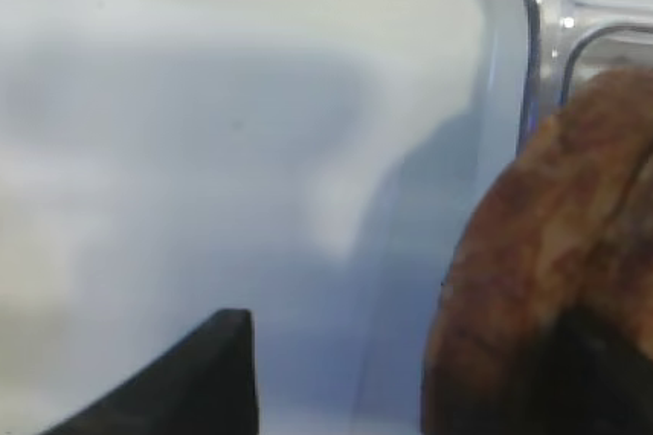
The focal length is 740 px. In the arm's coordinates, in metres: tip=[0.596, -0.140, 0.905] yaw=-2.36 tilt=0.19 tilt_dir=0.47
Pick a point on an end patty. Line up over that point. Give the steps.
End patty: pixel (521, 327)
Spot straight below the gripper: (455, 228)
Error right in the picture: about 0.018 m
Error up in the picture: about 0.012 m (as if seen from straight overhead; perspective puts the point's pixel below the landing spot)
Picture right, in the arm's axes = (cos(yaw), sin(yaw)) = (cos(-2.36), sin(-2.36)) = (-0.710, -0.704)
Picture up, in the arm's axes = (-sin(yaw), cos(yaw)) = (0.704, -0.710)
Move = error right * picture right + error up * picture up = 0.018 * (-0.710, -0.704) + 0.012 * (0.704, -0.710) = (-0.004, -0.021) m
Target = tip + move = (0.596, -0.140) + (-0.004, -0.021) = (0.592, -0.161) m
Distance to move = sqrt((-0.004)^2 + (-0.021)^2) = 0.021 m
Already lined up (within 0.02 m)? 0.021 >= 0.02, so no
